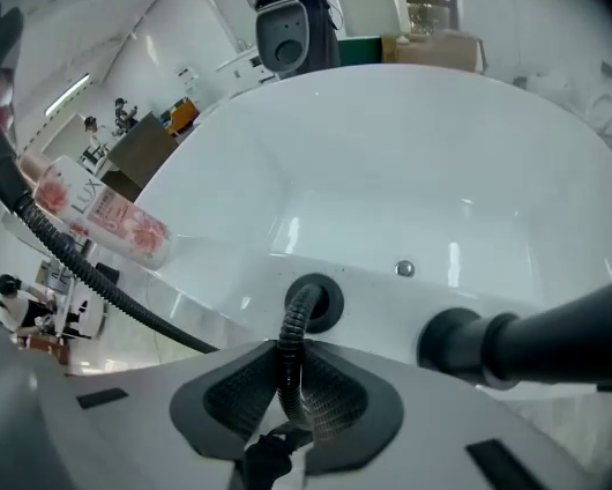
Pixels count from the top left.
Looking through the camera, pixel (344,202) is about 79.9 centimeters away.
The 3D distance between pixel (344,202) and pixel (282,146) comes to 37.6 centimeters.
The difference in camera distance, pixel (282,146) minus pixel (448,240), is 12.3 centimeters.
